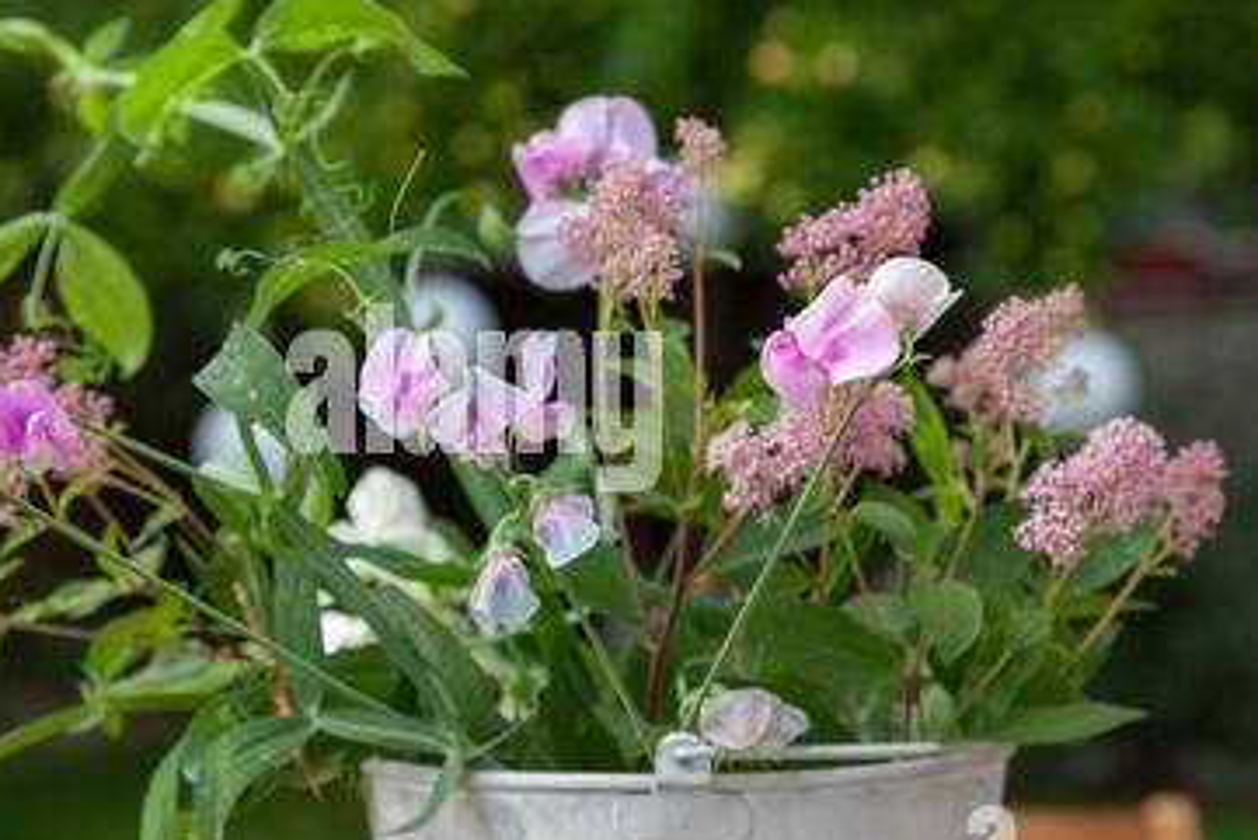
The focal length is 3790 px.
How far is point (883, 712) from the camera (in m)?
1.492
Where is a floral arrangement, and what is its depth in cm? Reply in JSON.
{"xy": [552, 447], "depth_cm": 156.6}
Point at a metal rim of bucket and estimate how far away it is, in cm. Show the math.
Location: (719, 782)
Opposite edges: (371, 775), (1012, 754)
Span in pixels = sqrt((1012 - 371)^2 + (775 - 754)^2) = 641 px
Actual span ≈ 24.3 cm
Distance from the camera = focal length * actual span / span in pixels = 3790 * 24.3 / 641 = 143.7 cm
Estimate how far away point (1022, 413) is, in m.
1.446
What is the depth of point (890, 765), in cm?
141.3
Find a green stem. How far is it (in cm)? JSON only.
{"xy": [186, 597], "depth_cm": 141.2}
